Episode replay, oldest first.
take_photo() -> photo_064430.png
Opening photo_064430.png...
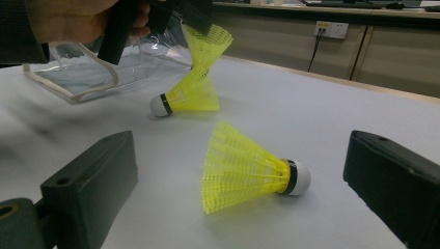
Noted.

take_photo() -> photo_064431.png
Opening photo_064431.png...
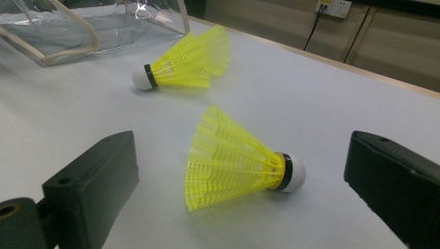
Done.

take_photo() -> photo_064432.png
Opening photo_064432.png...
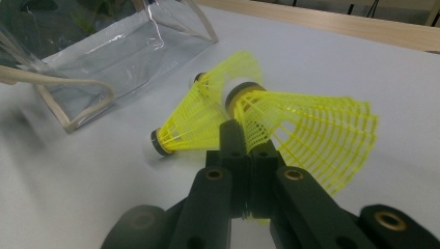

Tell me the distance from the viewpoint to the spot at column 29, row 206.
About 8 inches from the camera.

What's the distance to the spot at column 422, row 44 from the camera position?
Somewhere near 12 inches.

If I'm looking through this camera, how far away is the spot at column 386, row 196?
6 inches from the camera.

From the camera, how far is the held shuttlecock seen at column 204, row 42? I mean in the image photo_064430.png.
Close to 12 inches.

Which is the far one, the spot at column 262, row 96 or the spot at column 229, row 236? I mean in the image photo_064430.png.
That's the spot at column 262, row 96.

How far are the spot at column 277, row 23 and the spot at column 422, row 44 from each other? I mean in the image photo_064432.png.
They're about 8 inches apart.

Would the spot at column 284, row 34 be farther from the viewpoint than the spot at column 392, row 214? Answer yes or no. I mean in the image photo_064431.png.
Yes

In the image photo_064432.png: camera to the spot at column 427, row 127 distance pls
Roughly 7 inches from the viewpoint.

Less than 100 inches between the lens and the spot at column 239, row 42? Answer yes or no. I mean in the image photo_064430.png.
Yes

